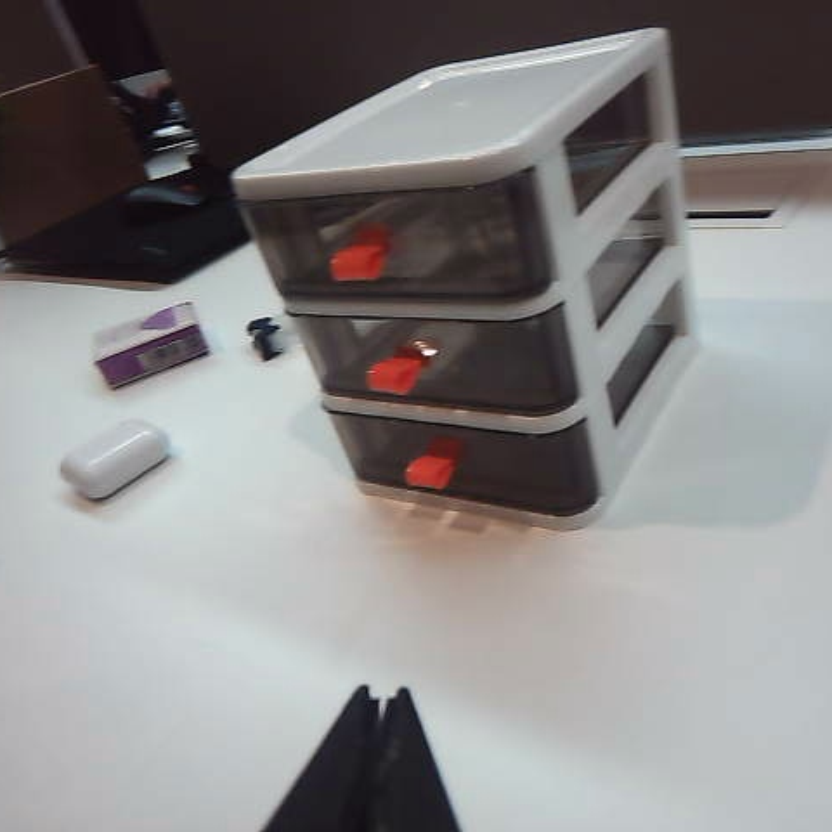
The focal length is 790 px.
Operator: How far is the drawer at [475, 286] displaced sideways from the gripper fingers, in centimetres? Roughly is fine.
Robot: 1 centimetre right
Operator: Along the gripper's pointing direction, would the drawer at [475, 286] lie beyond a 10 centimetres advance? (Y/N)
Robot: Y
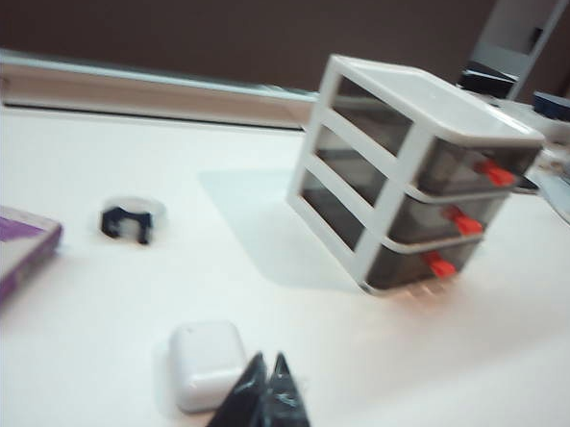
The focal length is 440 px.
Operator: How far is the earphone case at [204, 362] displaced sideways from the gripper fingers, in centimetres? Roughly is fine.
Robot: 5 centimetres left
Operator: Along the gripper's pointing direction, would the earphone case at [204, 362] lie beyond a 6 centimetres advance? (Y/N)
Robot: Y
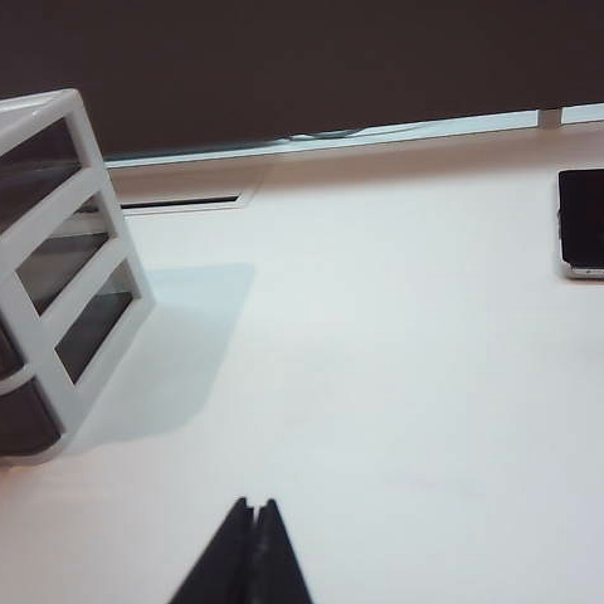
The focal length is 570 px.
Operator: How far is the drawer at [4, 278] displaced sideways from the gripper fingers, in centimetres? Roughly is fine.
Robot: 14 centimetres left
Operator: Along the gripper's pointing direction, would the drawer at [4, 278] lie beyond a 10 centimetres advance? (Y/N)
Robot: Y
